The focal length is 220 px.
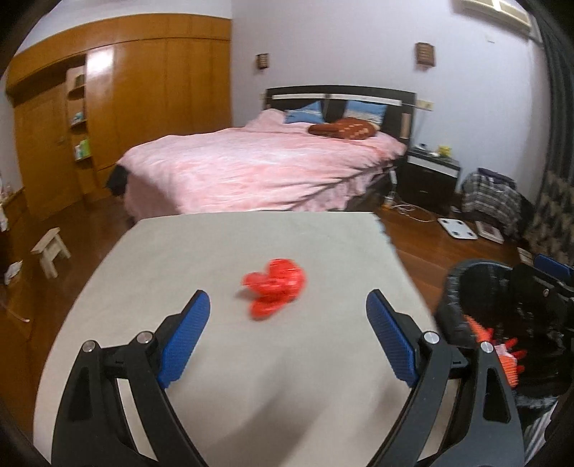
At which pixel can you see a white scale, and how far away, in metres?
(457,228), 1.387 metres

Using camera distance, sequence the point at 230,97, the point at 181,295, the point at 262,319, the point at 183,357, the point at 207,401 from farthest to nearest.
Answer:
the point at 230,97, the point at 181,295, the point at 262,319, the point at 207,401, the point at 183,357

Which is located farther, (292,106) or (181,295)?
(292,106)

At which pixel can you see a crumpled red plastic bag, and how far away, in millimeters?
(275, 287), 256 millimeters

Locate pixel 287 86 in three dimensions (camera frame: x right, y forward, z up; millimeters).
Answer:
(-21, 2420, 1962)

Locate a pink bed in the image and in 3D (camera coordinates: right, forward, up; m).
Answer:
(258,169), at (-0.104, 0.739, 0.230)

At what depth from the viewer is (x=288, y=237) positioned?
40.5 centimetres

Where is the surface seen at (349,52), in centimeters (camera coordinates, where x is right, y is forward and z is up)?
(66.5, 172.9, 199.8)

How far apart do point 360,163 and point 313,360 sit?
1129 millimetres

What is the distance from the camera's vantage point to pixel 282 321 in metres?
0.252

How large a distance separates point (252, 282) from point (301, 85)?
2.820 metres

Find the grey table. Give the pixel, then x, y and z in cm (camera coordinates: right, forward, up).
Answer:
(233, 371), at (-5.7, 19.2, -14.0)

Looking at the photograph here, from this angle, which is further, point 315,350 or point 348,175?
point 348,175

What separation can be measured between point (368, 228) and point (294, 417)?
370mm

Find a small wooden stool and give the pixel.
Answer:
[50,252]

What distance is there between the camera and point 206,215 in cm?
47.8

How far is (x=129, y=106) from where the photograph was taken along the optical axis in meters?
1.919

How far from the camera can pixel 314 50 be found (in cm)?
193.9

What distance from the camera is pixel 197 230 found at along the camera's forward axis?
42.7cm

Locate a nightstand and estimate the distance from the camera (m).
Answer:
[429,180], 1.553 m

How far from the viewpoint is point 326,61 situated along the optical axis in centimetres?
194.6

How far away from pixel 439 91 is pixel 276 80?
6.824 ft

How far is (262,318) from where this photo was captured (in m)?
0.255
